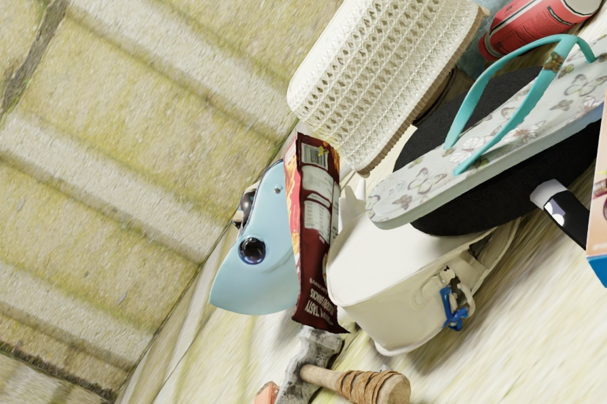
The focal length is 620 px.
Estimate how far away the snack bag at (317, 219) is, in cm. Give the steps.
Opposite edges: (310, 136), (320, 330)
Real size ≈ 21.0 cm
Apparent size = √((320 − 310)² + (330 − 136)²) = 194 px
Depth = focal length × real size ÷ apparent size = 620 × 21.0 ÷ 194 = 67.1 cm
